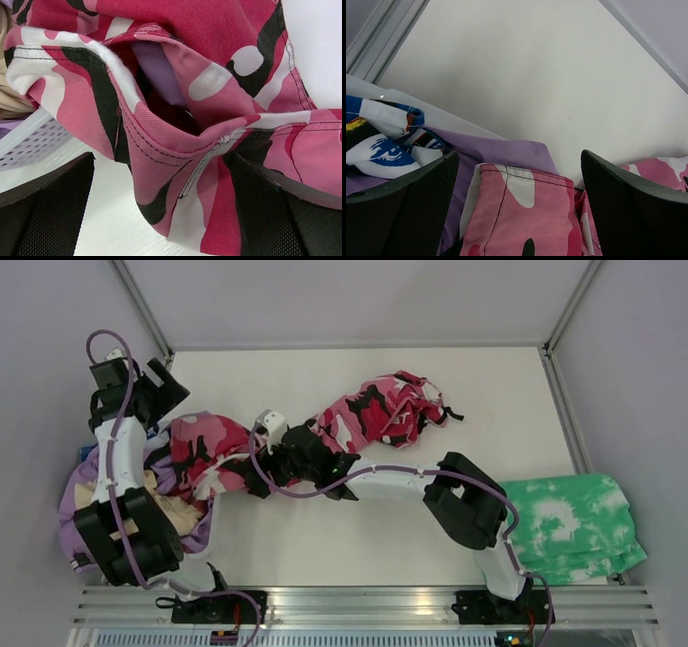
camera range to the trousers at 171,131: 10 cm
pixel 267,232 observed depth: 10 cm
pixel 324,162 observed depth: 20 cm
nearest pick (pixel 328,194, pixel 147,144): pixel 328,194
